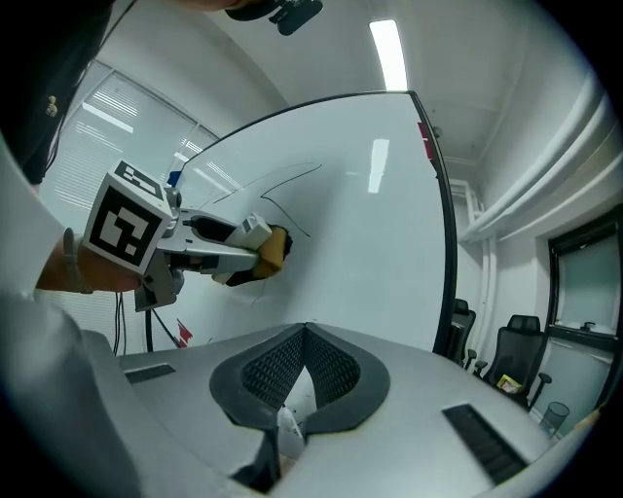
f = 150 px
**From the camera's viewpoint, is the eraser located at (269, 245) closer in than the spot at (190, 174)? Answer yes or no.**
yes

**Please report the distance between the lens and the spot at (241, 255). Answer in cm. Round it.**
~17 cm

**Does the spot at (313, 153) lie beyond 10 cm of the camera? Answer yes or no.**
yes

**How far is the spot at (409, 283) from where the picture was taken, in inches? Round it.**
~7 in

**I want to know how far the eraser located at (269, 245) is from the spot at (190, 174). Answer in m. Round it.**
~0.74 m

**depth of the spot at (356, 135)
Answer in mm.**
~263 mm

